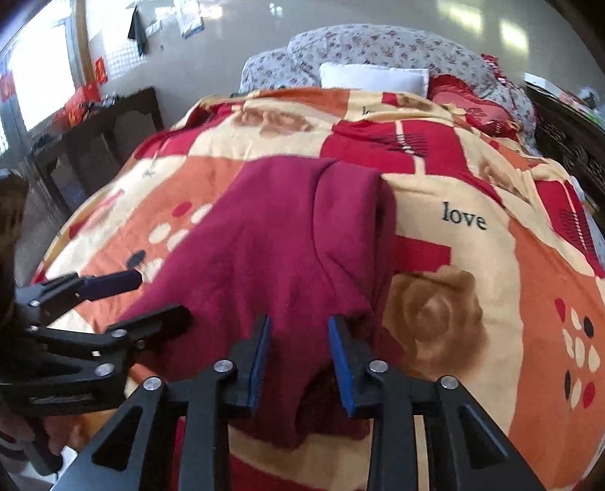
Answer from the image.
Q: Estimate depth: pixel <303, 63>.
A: 77.8 centimeters
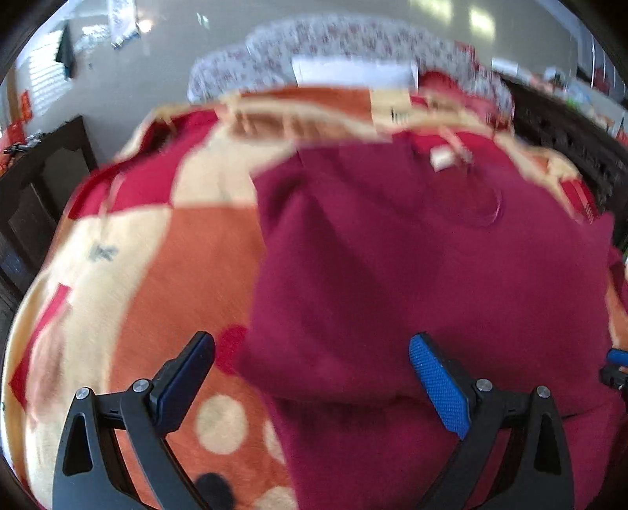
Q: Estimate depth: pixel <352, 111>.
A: 36.6 centimeters
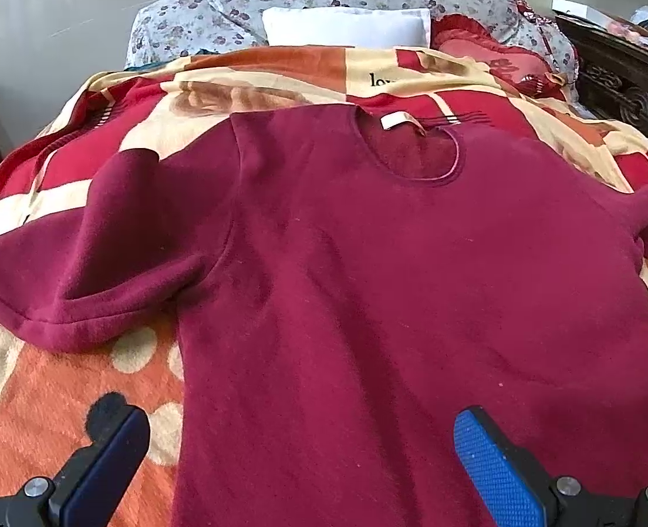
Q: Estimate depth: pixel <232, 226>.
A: 25.0 centimeters
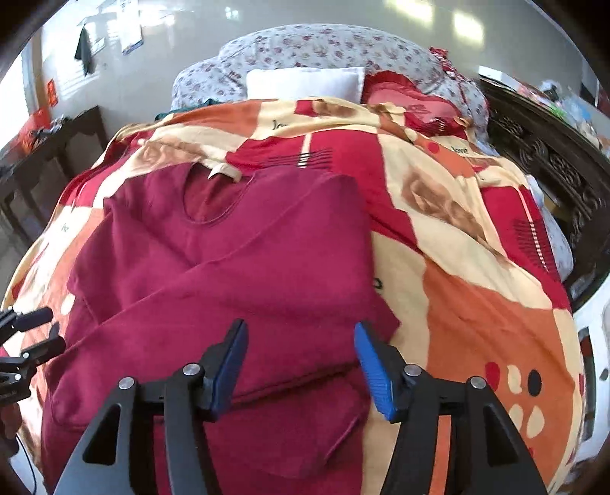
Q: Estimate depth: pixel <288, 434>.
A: 12.2 centimeters
